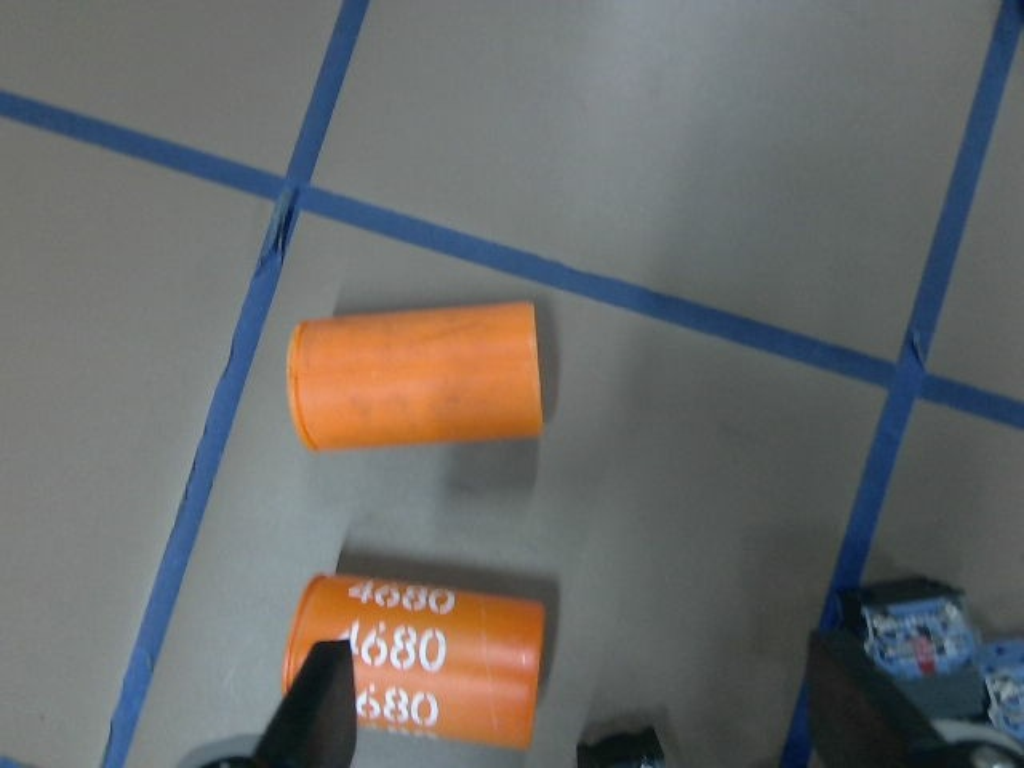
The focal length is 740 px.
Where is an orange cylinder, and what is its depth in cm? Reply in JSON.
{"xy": [445, 656], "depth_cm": 24.2}
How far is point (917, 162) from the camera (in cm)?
26.0
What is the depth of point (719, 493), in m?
0.262
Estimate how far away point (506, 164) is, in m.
0.266
